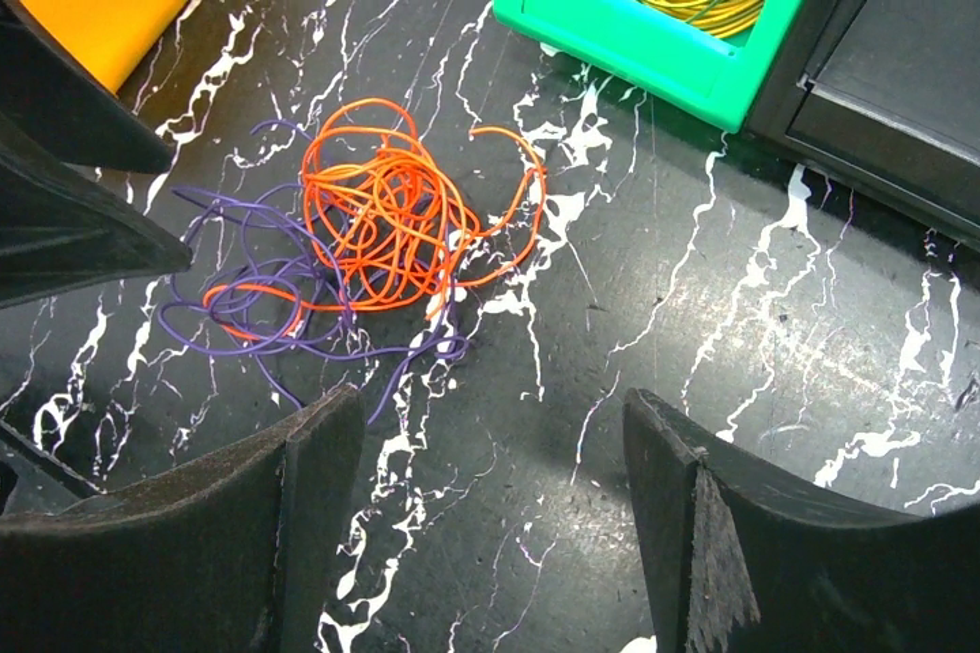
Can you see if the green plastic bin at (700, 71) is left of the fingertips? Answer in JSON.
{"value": false}
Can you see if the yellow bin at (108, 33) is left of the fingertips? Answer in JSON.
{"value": true}
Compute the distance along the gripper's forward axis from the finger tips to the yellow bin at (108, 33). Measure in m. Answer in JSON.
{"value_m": 0.258}
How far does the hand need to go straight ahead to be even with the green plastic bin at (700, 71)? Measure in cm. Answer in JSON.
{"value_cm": 13.5}
